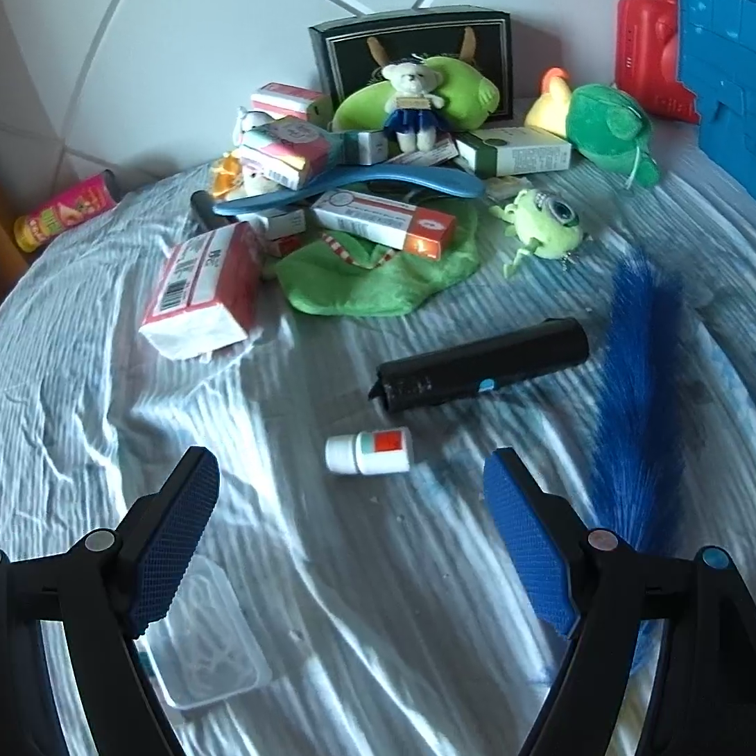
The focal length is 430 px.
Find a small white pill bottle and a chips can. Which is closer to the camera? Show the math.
Small white pill bottle: pixel (370, 451), depth ≈ 24.6 cm
Chips can: pixel (96, 194), depth ≈ 57.7 cm
Compare the depths: 24.6 < 57.7
Closer: small white pill bottle
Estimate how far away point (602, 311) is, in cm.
31.1
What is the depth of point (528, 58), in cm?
61.2
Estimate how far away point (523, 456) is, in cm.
24.7
